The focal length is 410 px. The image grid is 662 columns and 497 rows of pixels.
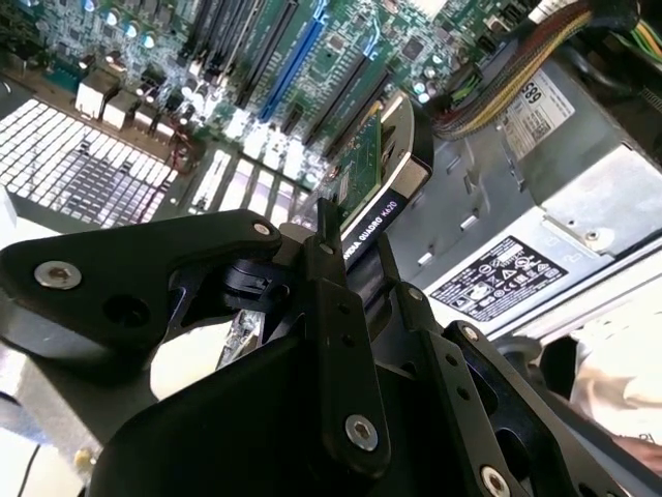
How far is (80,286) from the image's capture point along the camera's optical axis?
2.59 inches

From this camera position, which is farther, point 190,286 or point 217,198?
point 217,198

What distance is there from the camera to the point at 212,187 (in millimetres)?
315

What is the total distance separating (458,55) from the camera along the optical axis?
0.29 meters

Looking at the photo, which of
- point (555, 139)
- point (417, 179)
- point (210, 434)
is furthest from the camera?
point (555, 139)

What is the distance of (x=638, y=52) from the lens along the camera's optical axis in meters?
0.23

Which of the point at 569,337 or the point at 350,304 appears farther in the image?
the point at 569,337

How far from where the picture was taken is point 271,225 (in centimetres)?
11.0

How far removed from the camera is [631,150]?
0.598 feet

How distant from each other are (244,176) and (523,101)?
0.22 m

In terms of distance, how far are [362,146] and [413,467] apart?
117 millimetres

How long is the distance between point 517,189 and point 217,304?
182 millimetres

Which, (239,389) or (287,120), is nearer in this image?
(239,389)

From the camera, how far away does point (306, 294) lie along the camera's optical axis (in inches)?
3.79

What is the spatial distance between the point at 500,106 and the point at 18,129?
1.024 feet

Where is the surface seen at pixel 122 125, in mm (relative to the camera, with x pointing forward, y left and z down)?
(319, 163, -96)

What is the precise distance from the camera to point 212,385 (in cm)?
6.8

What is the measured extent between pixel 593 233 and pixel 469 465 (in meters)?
0.20

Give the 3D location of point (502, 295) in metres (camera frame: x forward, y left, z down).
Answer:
(0.253, -0.107, 0.030)

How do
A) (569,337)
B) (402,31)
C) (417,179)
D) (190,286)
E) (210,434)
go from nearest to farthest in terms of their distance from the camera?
(210,434), (190,286), (417,179), (402,31), (569,337)

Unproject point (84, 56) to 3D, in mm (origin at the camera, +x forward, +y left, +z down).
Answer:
(309, 187, -146)

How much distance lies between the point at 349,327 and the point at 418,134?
70 mm

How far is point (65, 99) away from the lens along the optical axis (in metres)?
0.31
